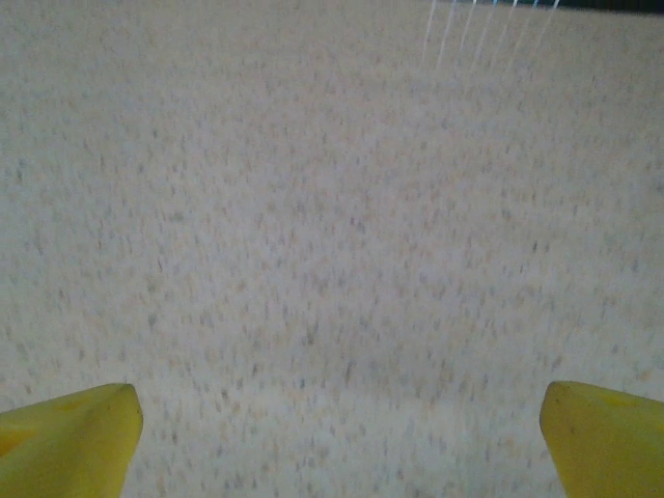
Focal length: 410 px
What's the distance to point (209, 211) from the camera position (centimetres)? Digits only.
22.6
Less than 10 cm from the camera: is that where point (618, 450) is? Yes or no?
yes
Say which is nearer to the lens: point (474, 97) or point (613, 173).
point (613, 173)
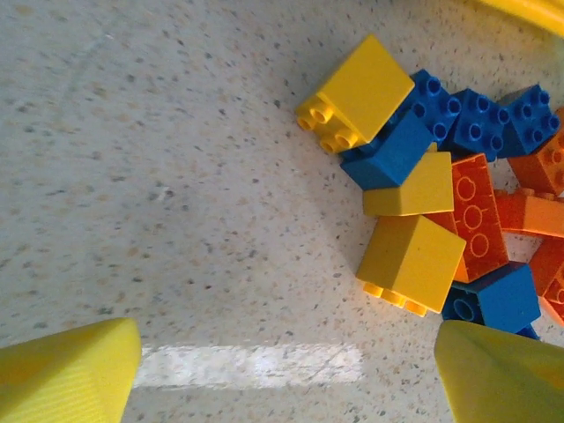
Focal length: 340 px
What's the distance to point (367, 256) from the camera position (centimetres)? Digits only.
18.2
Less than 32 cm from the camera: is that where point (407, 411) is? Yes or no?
yes
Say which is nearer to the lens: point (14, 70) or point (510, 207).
point (14, 70)
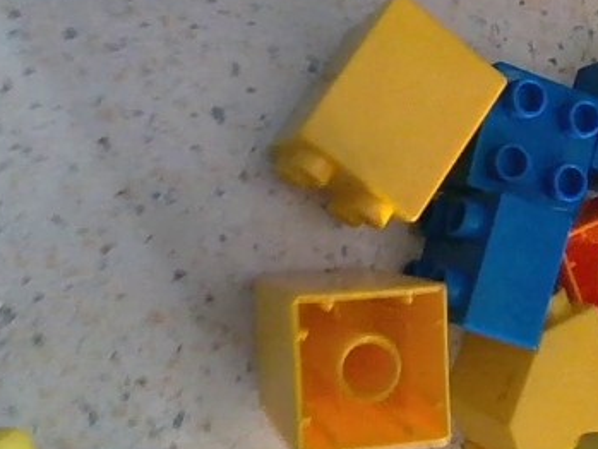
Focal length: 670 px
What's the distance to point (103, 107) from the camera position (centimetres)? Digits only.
15.6
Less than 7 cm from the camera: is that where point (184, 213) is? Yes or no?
no
